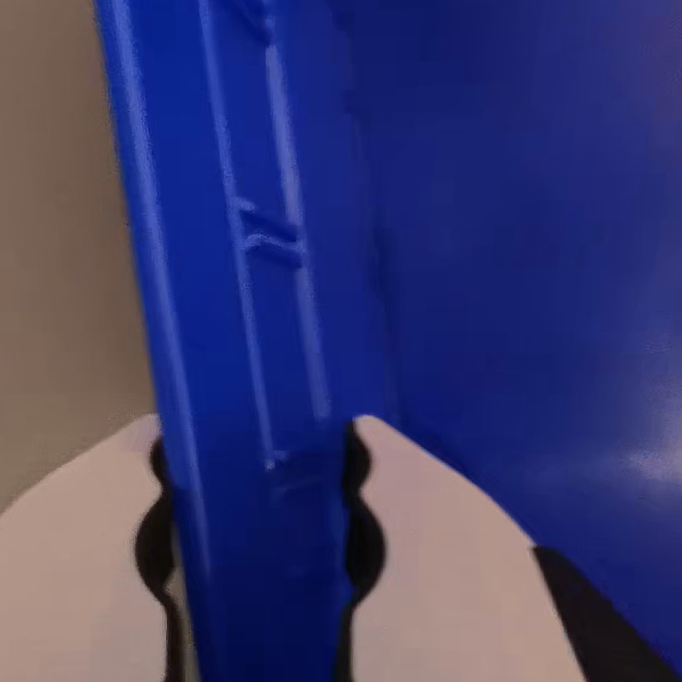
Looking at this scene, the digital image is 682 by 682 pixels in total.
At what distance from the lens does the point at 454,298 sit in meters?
0.190

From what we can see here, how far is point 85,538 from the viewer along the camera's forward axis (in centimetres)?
8.6

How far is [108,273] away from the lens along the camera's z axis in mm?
226

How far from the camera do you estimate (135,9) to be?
0.376 ft

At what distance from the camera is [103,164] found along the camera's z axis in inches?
9.00

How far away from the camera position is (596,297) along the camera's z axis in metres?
0.181

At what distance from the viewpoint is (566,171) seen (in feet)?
0.608

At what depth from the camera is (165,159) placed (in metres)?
0.114

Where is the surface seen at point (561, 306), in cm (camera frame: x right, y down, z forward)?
(5.4, -0.6, 18.3)

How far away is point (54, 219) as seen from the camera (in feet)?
0.766
